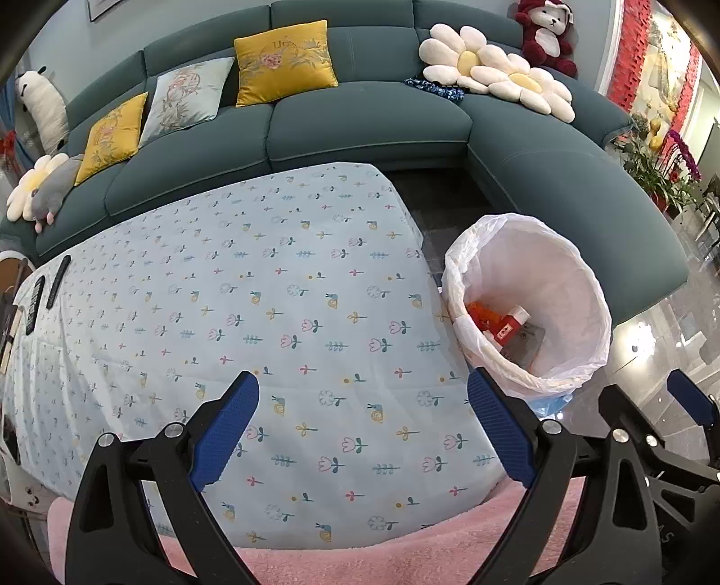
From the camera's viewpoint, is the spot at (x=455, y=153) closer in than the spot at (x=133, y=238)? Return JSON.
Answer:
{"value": false}
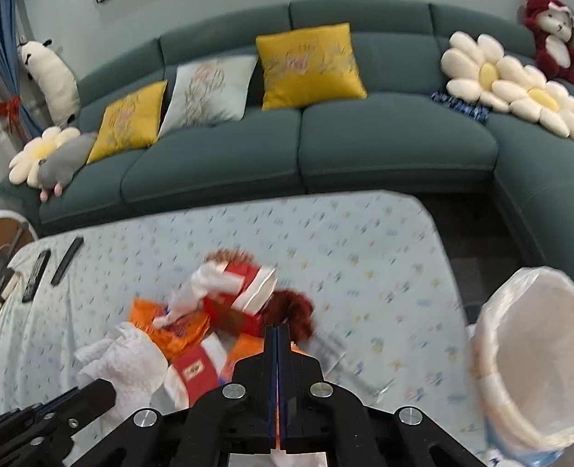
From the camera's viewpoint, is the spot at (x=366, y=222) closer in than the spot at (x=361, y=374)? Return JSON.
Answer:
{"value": false}
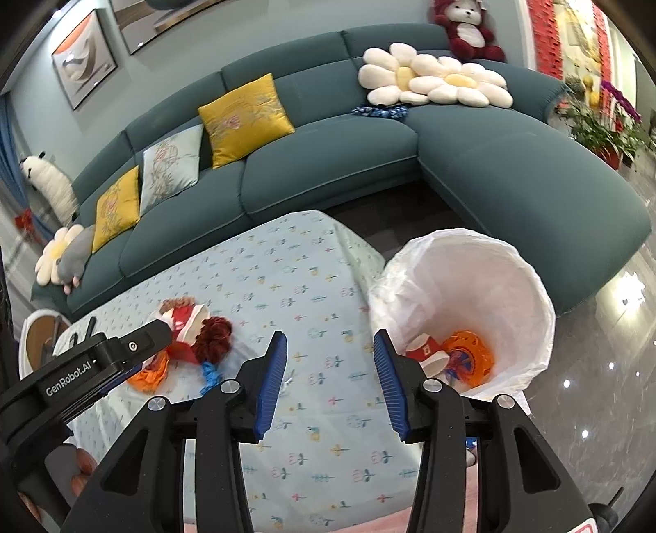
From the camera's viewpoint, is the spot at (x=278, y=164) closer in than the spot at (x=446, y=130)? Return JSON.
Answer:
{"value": false}
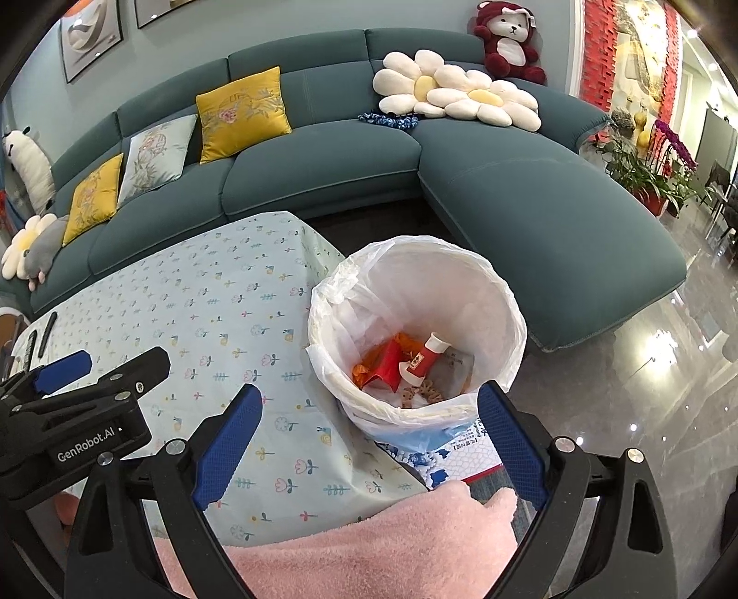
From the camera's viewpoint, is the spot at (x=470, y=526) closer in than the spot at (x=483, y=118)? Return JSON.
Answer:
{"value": true}
